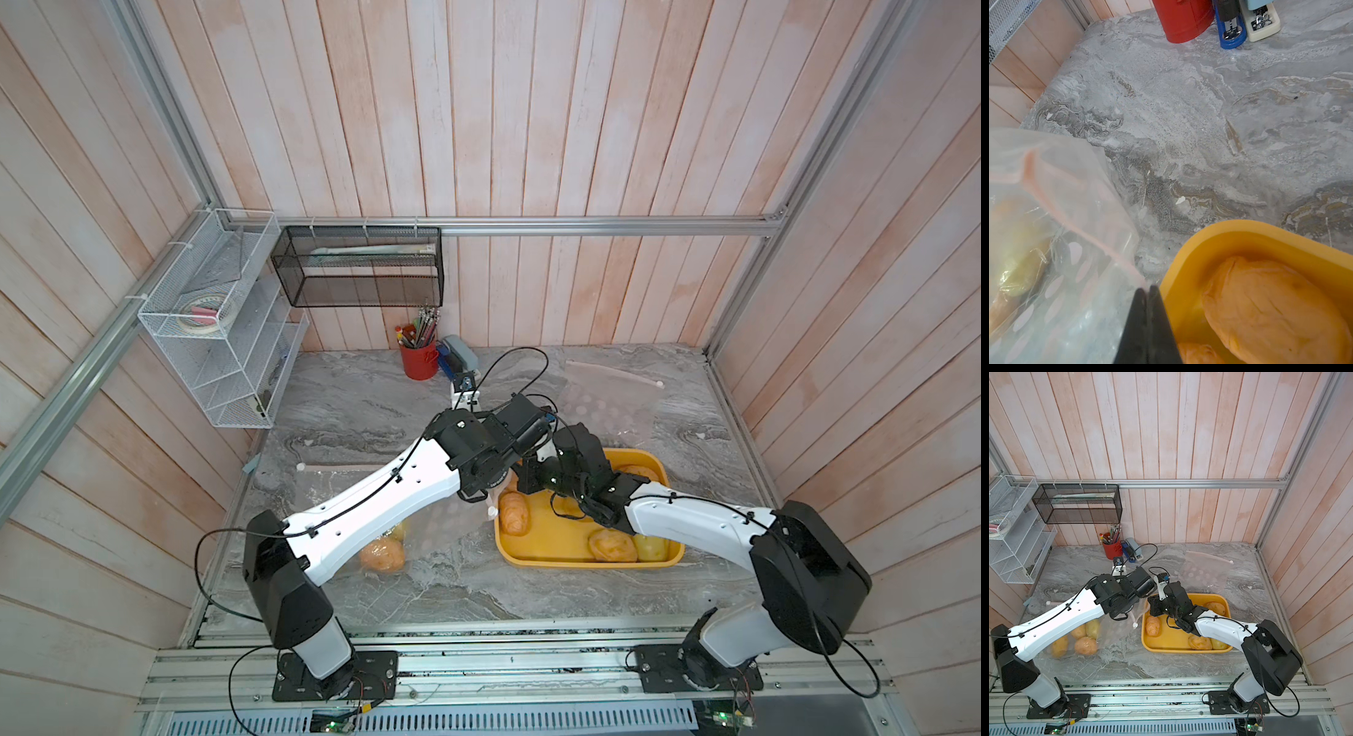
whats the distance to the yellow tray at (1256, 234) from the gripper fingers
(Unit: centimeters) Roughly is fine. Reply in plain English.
The gap from the gripper tips to the yellow tray at (1256, 234) is around 9 cm.
